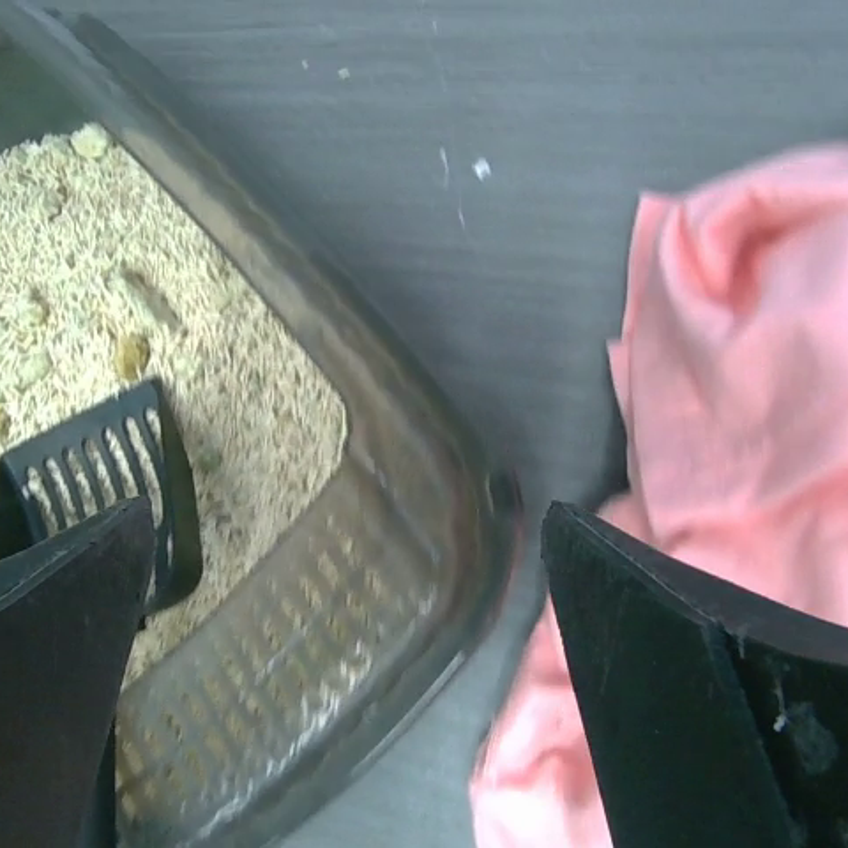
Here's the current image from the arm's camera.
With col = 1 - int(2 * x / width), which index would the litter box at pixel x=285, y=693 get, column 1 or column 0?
Column 1.
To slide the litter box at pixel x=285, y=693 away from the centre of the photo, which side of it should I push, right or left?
Right.
